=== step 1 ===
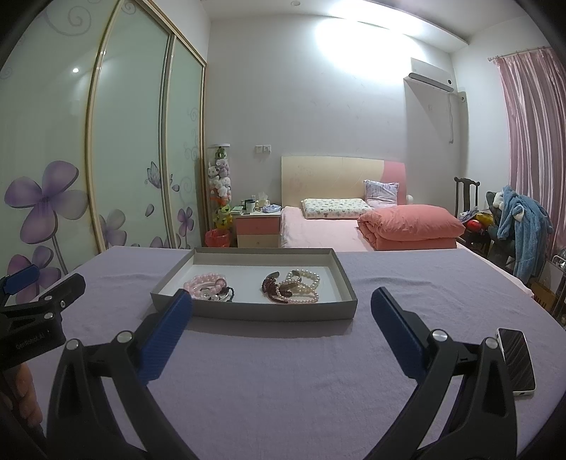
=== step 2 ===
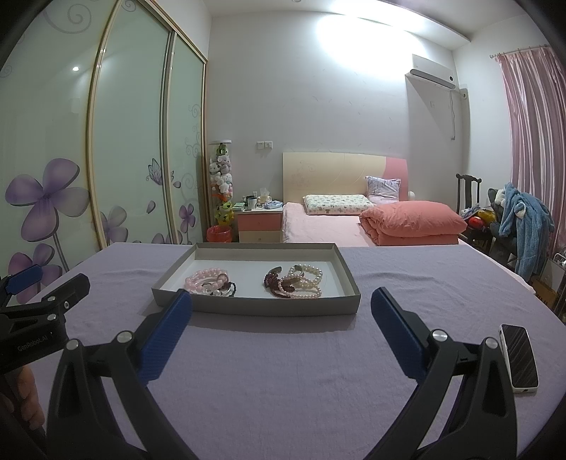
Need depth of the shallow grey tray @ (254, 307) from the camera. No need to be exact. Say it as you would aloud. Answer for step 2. one foot
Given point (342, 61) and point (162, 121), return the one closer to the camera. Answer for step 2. point (162, 121)
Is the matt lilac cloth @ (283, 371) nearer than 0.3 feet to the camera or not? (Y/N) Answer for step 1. N
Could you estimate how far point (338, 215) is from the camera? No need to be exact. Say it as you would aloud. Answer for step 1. six feet
